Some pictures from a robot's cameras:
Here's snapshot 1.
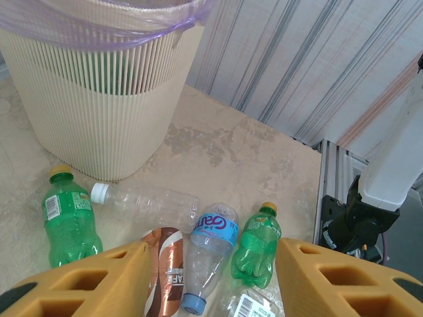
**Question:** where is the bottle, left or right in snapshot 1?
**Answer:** left

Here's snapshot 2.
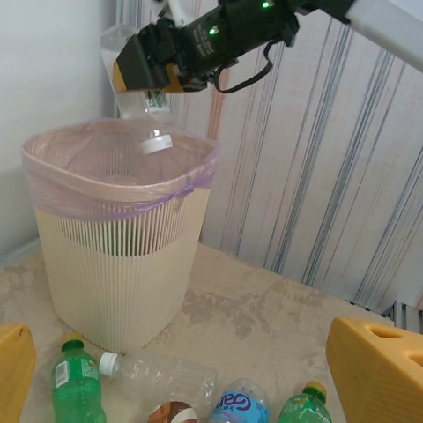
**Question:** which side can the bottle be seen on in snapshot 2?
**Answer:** left

